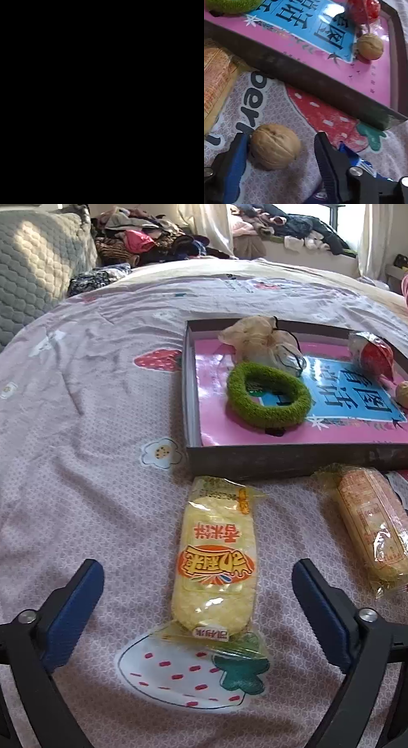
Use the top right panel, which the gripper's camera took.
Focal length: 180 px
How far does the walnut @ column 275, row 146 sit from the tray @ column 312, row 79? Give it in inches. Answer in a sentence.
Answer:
A string stretched from the tray @ column 312, row 79 to the walnut @ column 275, row 146 would measure 2.6 inches.
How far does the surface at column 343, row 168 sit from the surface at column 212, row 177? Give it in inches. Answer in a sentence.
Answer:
A string stretched from the surface at column 212, row 177 to the surface at column 343, row 168 would measure 2.5 inches.
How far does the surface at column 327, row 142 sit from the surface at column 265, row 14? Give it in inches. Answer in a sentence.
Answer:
A string stretched from the surface at column 265, row 14 to the surface at column 327, row 142 would measure 6.4 inches.
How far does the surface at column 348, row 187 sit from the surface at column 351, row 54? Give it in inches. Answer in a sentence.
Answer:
A string stretched from the surface at column 351, row 54 to the surface at column 348, row 187 would measure 6.7 inches.
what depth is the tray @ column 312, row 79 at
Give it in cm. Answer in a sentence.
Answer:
From the lens, the tray @ column 312, row 79 is about 15.0 centimeters away.
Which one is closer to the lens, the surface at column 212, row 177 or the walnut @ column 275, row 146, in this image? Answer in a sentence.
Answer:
Between the surface at column 212, row 177 and the walnut @ column 275, row 146, the one closer to the camera is the surface at column 212, row 177.
